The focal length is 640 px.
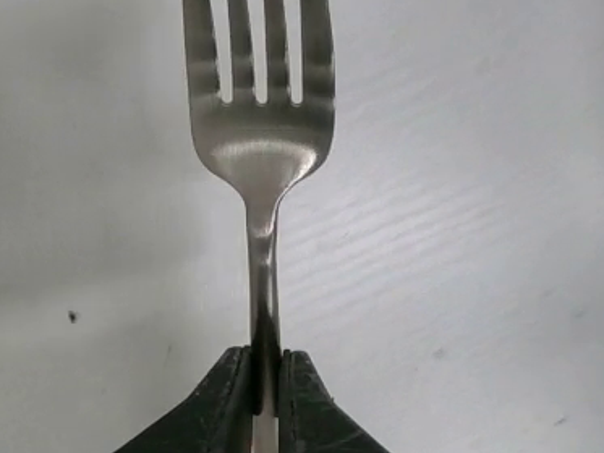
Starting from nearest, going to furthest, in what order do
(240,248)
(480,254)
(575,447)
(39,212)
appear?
1. (39,212)
2. (240,248)
3. (480,254)
4. (575,447)

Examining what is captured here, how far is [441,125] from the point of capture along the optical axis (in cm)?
18.3

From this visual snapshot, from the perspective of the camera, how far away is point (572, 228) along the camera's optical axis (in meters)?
0.212

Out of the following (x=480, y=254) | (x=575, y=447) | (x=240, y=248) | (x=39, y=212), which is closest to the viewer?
(x=39, y=212)

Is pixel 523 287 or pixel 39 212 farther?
pixel 523 287

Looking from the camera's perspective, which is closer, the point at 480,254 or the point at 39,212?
the point at 39,212

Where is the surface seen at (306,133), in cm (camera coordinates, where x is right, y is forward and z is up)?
(0.1, 12.5, 1.8)

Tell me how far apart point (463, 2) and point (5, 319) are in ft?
0.479

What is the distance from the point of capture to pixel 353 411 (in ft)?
0.687

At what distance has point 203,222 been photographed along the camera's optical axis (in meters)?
0.170

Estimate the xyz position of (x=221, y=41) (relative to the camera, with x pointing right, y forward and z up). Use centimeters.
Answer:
(-1.6, 12.8, 3.6)

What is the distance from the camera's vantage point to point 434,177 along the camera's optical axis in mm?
188

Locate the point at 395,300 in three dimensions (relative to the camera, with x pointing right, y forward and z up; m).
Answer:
(0.030, 0.199, -0.023)

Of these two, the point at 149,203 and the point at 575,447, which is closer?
the point at 149,203

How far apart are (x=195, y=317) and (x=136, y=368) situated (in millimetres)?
22

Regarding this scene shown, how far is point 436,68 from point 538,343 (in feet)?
0.356

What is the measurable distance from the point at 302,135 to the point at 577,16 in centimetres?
10.6

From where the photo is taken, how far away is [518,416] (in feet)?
0.773

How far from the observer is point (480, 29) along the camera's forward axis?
0.582 feet

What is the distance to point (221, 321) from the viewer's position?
7.16 inches

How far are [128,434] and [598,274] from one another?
0.548 feet

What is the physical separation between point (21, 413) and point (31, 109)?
0.084 m

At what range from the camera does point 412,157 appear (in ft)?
0.602
